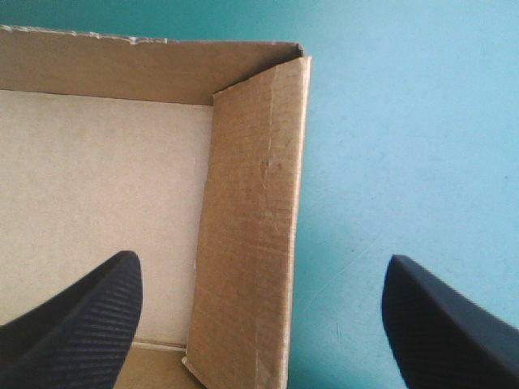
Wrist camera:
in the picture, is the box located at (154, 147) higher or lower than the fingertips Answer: higher
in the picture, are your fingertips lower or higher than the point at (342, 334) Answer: higher
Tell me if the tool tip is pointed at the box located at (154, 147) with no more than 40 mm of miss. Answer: no
